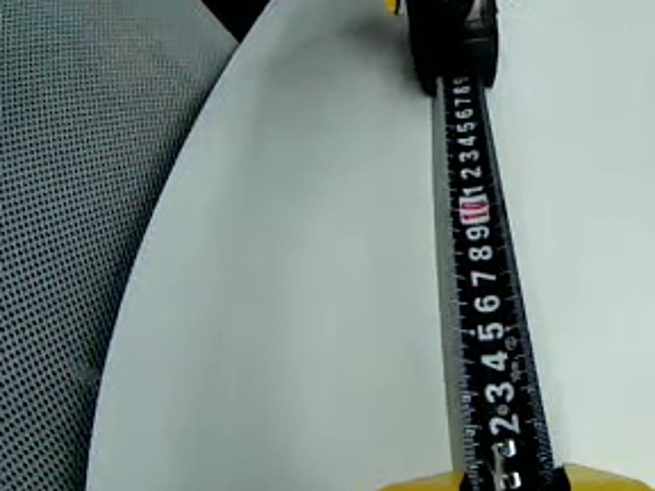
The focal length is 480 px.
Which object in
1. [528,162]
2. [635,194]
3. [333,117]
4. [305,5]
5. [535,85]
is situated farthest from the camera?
[305,5]

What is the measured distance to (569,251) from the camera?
15.7 cm

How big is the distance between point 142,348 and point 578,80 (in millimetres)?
246

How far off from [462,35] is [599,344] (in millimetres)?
154

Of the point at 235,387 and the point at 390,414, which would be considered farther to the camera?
the point at 235,387

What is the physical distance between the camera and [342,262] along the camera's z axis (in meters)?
0.188

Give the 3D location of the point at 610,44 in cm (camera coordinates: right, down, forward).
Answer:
(15.7, -12.2, 22.9)

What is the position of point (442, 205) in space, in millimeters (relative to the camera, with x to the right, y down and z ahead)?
(44, -15, 181)

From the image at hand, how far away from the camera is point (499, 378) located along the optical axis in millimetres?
124

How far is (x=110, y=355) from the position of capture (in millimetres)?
202

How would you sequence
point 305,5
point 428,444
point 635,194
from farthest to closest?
point 305,5, point 635,194, point 428,444

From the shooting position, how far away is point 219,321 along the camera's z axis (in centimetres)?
19.0

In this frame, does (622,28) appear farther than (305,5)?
No

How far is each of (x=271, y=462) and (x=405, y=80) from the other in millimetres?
202

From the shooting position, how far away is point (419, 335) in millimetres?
158

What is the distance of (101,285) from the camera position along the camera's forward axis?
24.5cm

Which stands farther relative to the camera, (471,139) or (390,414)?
(471,139)

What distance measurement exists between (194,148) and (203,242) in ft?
0.260

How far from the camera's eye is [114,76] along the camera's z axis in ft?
0.912

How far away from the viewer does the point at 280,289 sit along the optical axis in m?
0.190

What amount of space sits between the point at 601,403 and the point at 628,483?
4.7 centimetres

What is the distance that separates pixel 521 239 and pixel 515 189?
0.026m

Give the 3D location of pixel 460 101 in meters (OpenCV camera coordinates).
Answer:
(0.058, -0.066, 0.207)
